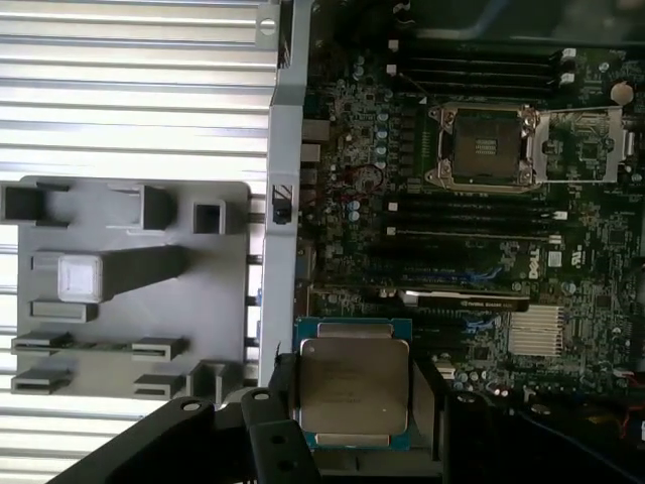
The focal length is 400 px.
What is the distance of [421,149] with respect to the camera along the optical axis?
348mm

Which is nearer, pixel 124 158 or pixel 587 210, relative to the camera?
pixel 587 210

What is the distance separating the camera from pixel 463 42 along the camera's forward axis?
345 mm

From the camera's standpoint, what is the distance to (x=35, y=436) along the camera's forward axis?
39.1 centimetres

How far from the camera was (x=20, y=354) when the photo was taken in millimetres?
356

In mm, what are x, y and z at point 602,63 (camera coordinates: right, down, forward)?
(244, -161, 344)

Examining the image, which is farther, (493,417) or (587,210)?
(587,210)

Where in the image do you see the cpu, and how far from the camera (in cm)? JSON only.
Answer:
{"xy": [353, 383], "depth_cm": 15.6}

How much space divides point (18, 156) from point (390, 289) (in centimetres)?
37.1

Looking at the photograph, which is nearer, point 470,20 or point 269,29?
point 269,29

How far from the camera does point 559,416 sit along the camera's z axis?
4.08 inches

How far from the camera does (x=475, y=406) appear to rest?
0.10 meters

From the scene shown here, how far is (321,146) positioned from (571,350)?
288mm

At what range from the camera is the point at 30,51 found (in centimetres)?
37.3

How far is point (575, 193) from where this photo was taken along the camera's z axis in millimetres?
350

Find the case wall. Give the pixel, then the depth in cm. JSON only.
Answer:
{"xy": [287, 203], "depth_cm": 20.2}

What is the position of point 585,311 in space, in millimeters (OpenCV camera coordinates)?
(235, 58, 354)

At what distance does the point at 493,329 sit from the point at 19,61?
506 millimetres

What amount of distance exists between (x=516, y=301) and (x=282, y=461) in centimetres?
25.0
